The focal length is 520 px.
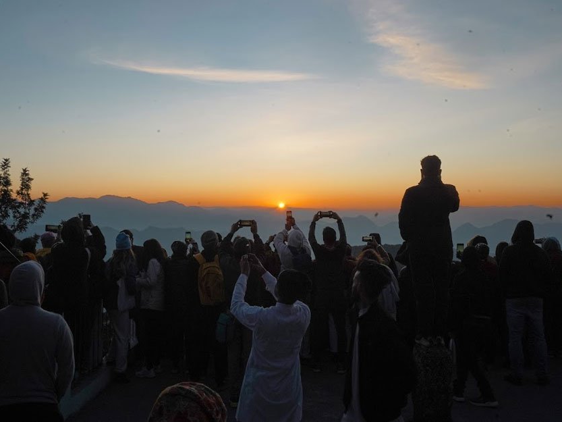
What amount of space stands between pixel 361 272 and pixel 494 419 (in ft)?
12.1

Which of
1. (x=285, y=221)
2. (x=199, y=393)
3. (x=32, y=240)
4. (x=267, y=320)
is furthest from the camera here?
(x=285, y=221)

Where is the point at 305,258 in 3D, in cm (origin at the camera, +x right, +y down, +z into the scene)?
(37, 73, 808)

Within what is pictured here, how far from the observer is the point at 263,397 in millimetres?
4322

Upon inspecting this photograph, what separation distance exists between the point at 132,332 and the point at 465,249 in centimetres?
506

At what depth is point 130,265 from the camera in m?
7.54

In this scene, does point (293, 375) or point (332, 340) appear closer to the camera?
point (293, 375)

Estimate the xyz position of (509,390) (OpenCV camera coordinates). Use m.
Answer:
(3.16, 2.48, 7.29)

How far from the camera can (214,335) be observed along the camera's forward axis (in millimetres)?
7535

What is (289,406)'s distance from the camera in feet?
14.4

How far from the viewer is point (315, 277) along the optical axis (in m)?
8.42

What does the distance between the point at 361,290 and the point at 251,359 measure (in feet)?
4.66

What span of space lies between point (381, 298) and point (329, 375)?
4.78 m

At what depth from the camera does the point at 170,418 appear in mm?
2442

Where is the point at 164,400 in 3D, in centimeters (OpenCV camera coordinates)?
(-56, 90, 248)

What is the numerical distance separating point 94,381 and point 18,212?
38.9 ft

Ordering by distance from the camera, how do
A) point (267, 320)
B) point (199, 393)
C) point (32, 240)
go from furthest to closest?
1. point (32, 240)
2. point (267, 320)
3. point (199, 393)

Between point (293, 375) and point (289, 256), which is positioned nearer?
point (293, 375)

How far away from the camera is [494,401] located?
21.4 feet

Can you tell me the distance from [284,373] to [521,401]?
160 inches

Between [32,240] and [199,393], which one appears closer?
[199,393]

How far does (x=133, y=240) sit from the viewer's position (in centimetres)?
831

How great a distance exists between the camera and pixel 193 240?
9100 millimetres
